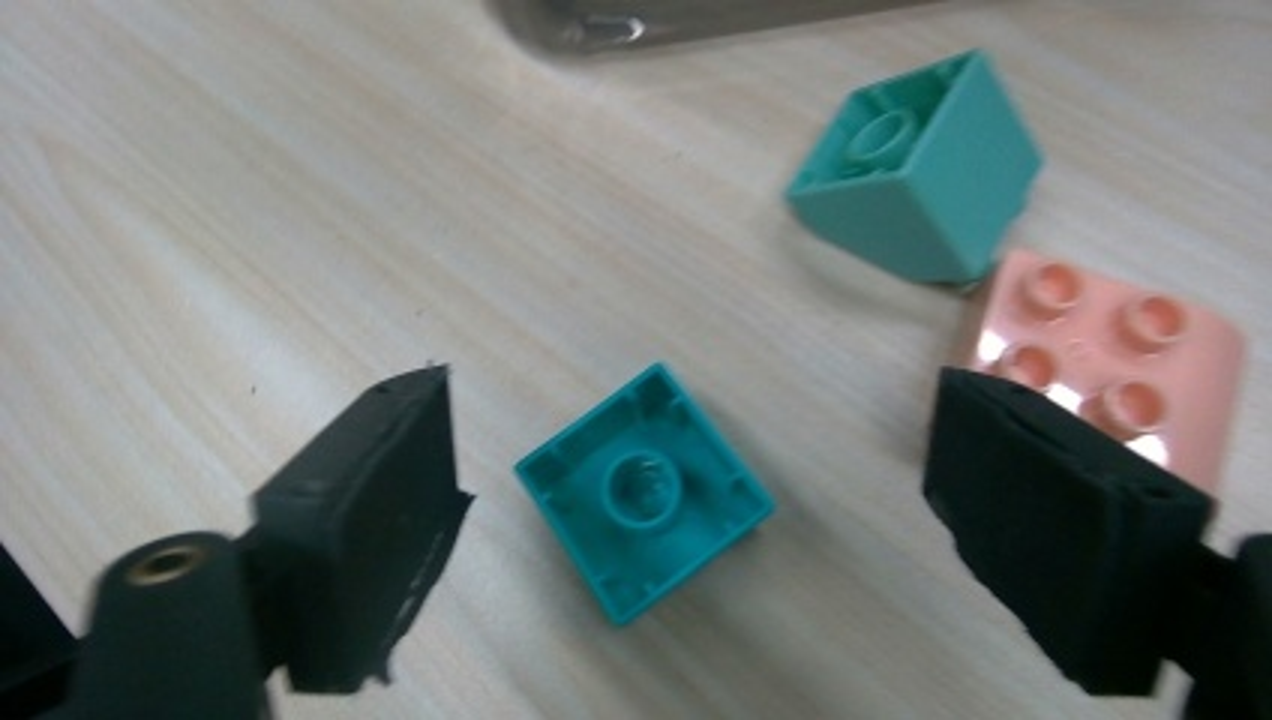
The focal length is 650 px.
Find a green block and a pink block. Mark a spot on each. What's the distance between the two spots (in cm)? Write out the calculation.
Green block: pixel (913, 166), depth ~ 11.3 cm
Pink block: pixel (1114, 337), depth ~ 10.9 cm
Offset across the image ~ 4.4 cm
Depth offset = 11.3 - 10.9 = 0.4 cm
Straight-line distance = sqrt(offset across the image**2 + depth offset**2) = sqrt(4.4**2 + 0.4**2) = 4.4 cm
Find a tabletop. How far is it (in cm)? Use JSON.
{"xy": [274, 226], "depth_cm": 16.3}
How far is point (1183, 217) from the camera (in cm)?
13.6
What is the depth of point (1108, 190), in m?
0.140
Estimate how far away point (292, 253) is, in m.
0.159
